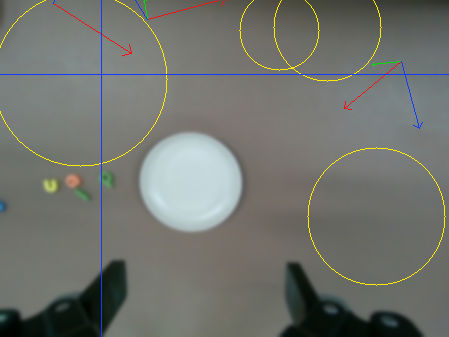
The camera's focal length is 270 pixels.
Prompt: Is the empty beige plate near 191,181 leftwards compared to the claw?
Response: Yes

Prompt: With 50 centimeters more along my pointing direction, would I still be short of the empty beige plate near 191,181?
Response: No

